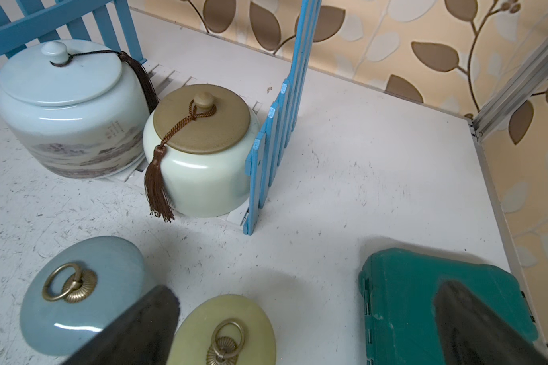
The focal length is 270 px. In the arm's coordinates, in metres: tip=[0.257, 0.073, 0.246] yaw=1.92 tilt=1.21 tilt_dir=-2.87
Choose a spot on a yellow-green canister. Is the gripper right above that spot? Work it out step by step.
Yellow-green canister: at (222, 344)
Going straight down, the gripper lands at: (265, 359)
Error right in the picture ≈ -0.032 m
Error up in the picture ≈ 0.008 m
Picture right, in the arm's axes = (cos(yaw), sin(yaw)) = (cos(1.92), sin(1.92)) = (-0.342, 0.940)
Picture up, in the arm's axes = (-sin(yaw), cos(yaw)) = (-0.940, -0.342)
Move = error right * picture right + error up * picture up = -0.032 * (-0.342, 0.940) + 0.008 * (-0.940, -0.342) = (0.003, -0.033) m
Goal = tip + move = (0.257, 0.073) + (0.003, -0.033) = (0.260, 0.040) m
Length of the move = sqrt(0.003^2 + (-0.033)^2) = 0.033 m
Lined up (within 0.02 m)? 0.033 >= 0.02, so no
